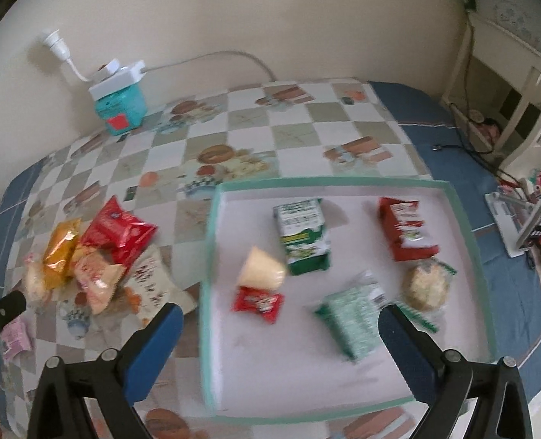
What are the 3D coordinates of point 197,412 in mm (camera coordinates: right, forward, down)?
(-70, 155, 176)

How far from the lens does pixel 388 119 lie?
0.351 metres

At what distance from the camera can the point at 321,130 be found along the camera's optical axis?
332 millimetres

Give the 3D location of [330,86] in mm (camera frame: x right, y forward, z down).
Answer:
(115, 399, -264)

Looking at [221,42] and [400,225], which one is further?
[221,42]

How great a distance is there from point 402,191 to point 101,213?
36.4cm

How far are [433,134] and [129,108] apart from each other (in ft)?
1.828

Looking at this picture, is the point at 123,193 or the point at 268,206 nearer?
the point at 268,206

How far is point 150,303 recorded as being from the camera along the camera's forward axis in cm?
19.4

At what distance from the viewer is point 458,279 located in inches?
7.90

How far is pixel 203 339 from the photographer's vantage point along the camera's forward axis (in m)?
0.167

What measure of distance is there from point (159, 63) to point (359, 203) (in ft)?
1.421

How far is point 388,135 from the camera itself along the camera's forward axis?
32.6cm

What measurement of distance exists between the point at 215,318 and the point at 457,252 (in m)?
0.283

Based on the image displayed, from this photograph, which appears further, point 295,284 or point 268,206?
point 268,206

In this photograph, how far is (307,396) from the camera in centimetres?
16.0

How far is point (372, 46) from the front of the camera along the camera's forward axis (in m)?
0.364

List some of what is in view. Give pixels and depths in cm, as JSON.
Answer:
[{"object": "green pouch", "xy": [351, 318], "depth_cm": 16.9}, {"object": "small red pack", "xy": [259, 303], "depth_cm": 19.2}, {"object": "teal box", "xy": [122, 108], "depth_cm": 33.2}, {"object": "round rice cake", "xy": [426, 288], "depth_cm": 18.0}, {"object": "yellow wedge pack", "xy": [261, 272], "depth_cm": 19.3}, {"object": "green-white box", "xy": [305, 234], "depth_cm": 21.3}]
